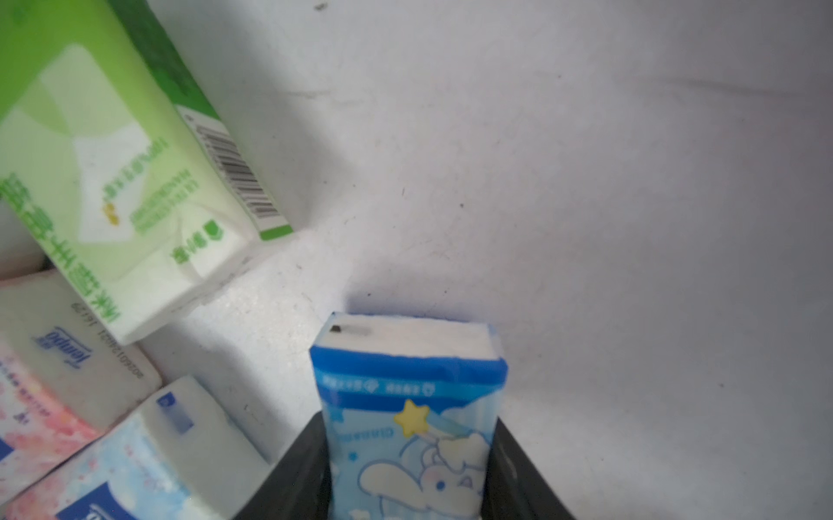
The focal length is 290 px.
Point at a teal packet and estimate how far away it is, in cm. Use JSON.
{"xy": [409, 376], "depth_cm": 6.9}
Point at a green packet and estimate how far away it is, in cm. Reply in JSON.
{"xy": [131, 188], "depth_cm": 6.7}
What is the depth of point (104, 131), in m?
0.065
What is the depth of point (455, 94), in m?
0.082
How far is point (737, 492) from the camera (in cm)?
10.6
